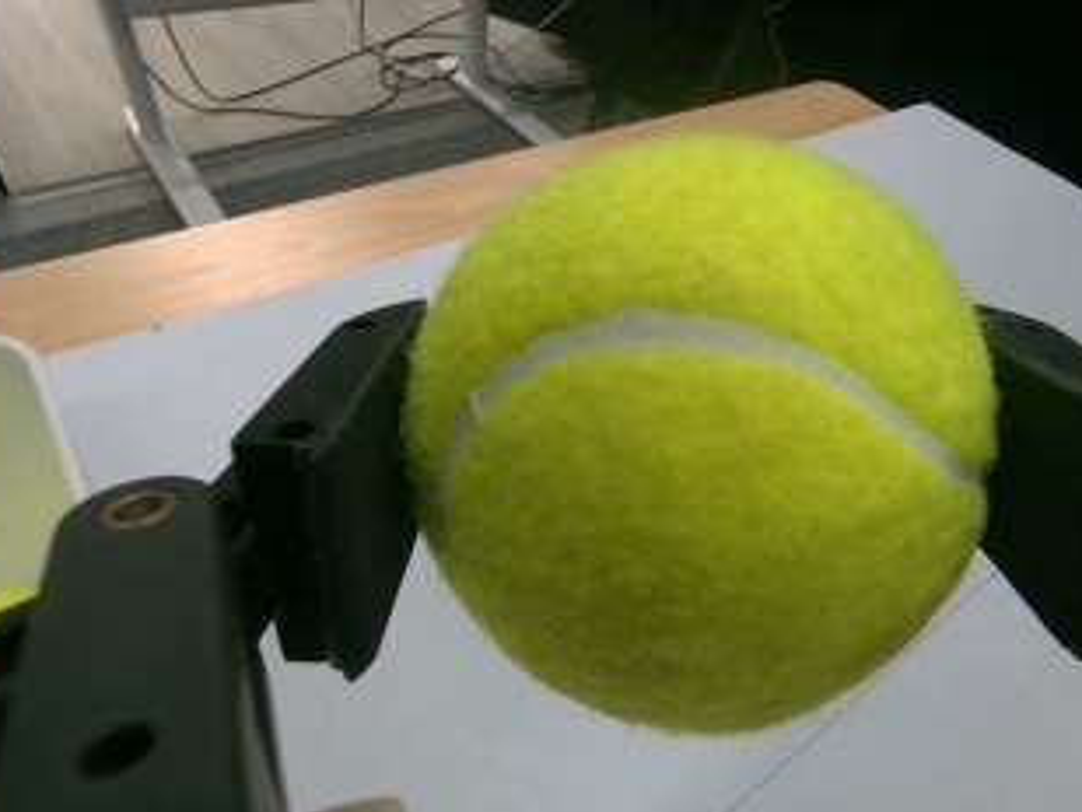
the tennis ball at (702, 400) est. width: 5.4 cm
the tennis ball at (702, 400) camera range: 5.6 cm
